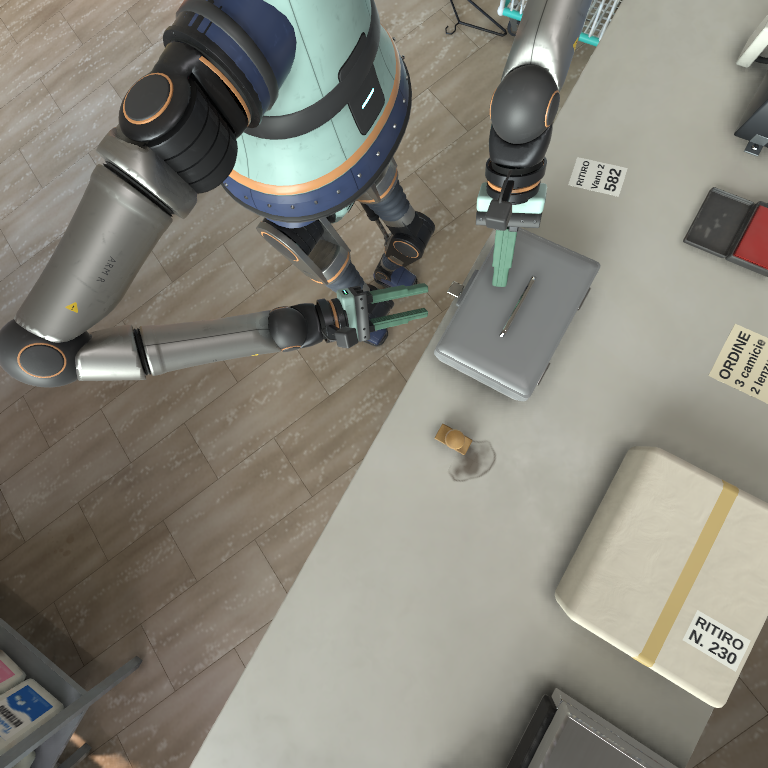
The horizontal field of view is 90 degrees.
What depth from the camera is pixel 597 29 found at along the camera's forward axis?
5.152 ft

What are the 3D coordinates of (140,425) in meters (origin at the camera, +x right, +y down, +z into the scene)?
(-1.099, 0.187, 1.722)

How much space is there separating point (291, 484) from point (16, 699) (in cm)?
109.9

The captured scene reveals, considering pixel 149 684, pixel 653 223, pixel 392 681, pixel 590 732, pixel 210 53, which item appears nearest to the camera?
pixel 210 53

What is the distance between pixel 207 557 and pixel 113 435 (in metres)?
0.71

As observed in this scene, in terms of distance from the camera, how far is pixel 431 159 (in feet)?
5.66

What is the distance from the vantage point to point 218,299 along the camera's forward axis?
176.0 cm

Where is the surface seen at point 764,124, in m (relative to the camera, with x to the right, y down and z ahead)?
(0.635, -0.433, 0.637)

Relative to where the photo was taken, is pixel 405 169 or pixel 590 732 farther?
pixel 405 169

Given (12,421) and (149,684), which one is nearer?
(149,684)

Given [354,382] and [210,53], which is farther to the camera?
[354,382]

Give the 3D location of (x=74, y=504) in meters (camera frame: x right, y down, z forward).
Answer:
(-1.386, 0.540, 1.709)

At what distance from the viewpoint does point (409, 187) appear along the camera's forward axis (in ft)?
5.64

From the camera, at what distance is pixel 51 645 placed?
1.63 metres

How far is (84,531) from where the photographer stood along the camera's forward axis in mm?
1685

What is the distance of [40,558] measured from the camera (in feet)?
5.55

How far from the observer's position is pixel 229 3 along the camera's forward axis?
394 mm

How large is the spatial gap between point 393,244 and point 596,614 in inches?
41.70

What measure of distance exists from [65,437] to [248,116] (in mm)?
1933

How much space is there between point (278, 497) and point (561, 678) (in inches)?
48.62

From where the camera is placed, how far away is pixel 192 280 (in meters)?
1.79

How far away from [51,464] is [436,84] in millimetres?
2497

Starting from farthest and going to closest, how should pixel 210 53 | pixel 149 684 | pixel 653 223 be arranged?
1. pixel 149 684
2. pixel 653 223
3. pixel 210 53
